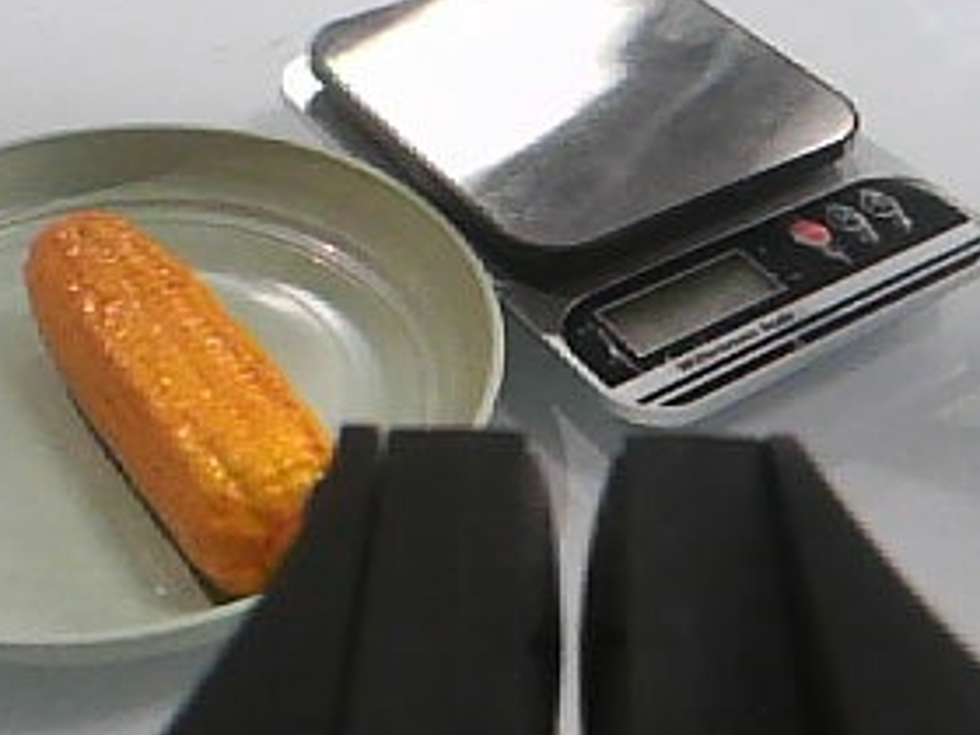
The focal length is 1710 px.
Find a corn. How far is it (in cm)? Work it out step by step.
Position in the image: (187, 397)
Edges: (105, 444), (248, 337)
Size in pixels = √((248 - 105)² + (444 - 337)²) = 179 px
Physical size ≈ 4.2 cm
Distance = focal length · physical size / size in pixels = 1710 · 4.2 / 179 = 40.1 cm
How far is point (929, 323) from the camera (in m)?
0.521
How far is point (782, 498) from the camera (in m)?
0.103
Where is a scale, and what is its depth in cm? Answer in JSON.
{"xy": [677, 204], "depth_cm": 49.7}
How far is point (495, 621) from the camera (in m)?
0.091
